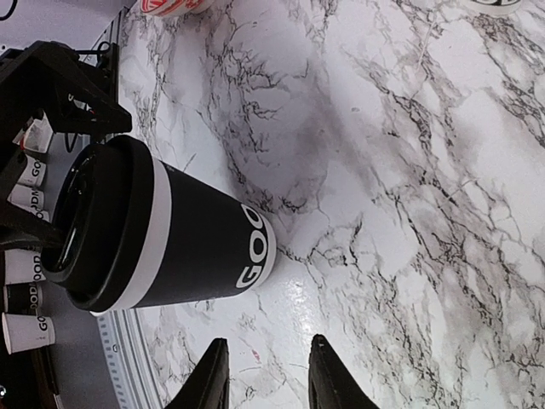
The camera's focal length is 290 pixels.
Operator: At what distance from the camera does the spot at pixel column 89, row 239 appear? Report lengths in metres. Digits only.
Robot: 0.097
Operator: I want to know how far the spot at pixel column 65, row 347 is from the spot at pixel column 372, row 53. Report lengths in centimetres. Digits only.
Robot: 65.2
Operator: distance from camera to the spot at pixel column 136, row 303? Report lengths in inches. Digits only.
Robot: 4.7
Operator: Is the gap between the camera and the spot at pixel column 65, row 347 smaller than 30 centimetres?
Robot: No.
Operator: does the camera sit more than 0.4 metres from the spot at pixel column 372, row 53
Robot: No.
